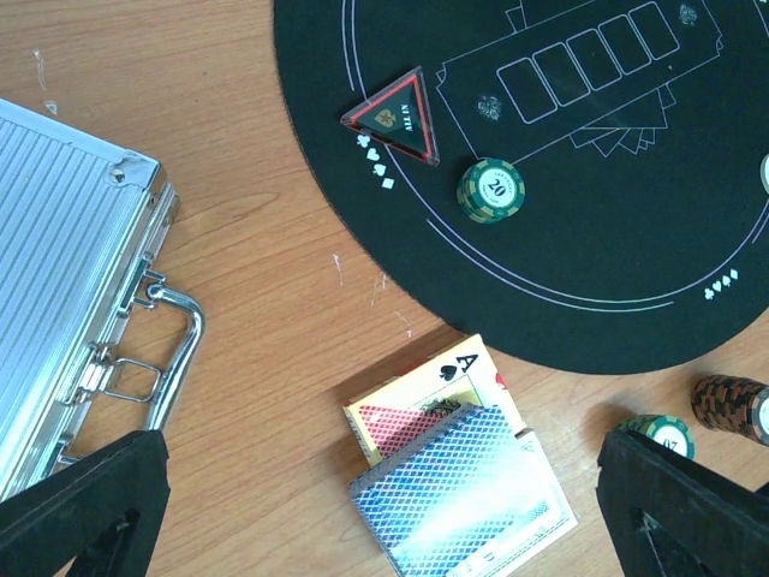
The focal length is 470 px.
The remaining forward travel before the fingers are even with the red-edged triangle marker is 10 inches.
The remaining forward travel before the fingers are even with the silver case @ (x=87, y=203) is 5 inches.
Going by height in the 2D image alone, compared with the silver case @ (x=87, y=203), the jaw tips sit lower.
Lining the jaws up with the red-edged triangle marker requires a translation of 0 inches right and 2 inches up.
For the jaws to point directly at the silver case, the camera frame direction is up.
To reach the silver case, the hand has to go left.
